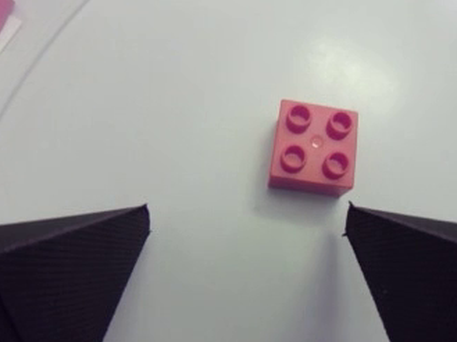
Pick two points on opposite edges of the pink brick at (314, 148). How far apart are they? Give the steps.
Physical size ≈ 3.0 cm
Endpoints: (274, 143), (354, 153)
Size in the image = √((354 − 274)² + (153 − 143)²) = 81 px
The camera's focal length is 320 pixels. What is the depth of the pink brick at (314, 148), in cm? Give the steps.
Distance = focal length × physical size ÷ size in the image = 320 × 3.0 ÷ 81 = 11.9 cm
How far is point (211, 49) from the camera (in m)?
0.15
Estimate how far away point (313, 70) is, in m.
0.15
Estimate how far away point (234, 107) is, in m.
0.14
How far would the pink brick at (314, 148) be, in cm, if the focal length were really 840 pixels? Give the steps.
Distance = focal length × physical size ÷ size in the image = 840 × 3.0 ÷ 81 = 31.1 cm
